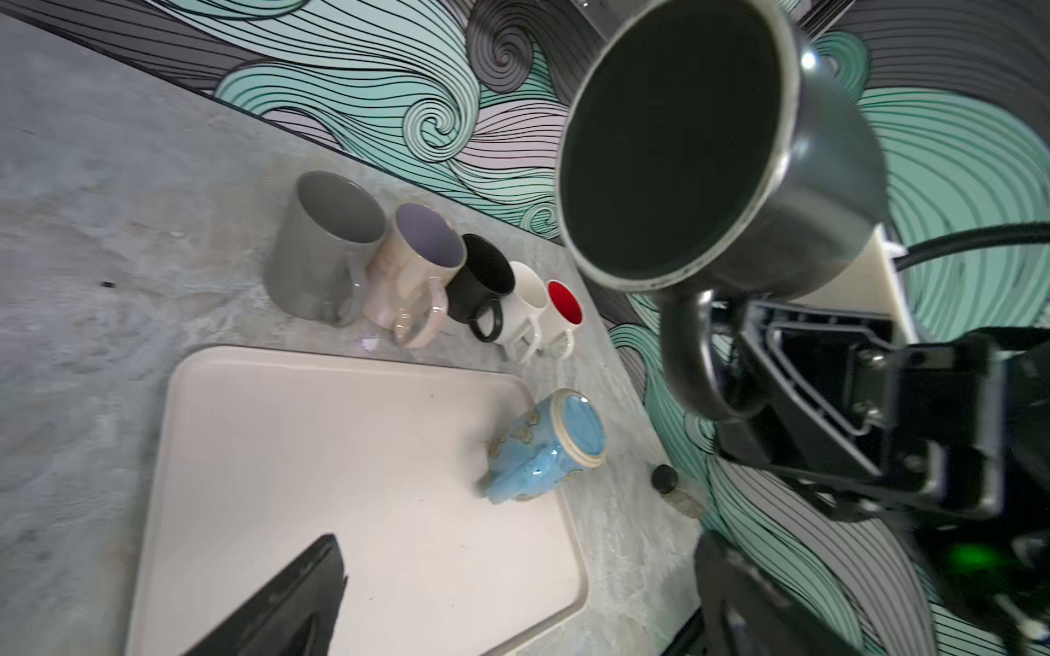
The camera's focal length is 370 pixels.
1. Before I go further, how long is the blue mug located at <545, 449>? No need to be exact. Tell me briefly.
139 mm, roughly.
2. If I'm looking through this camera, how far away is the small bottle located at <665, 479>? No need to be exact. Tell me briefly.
That's 615 mm.
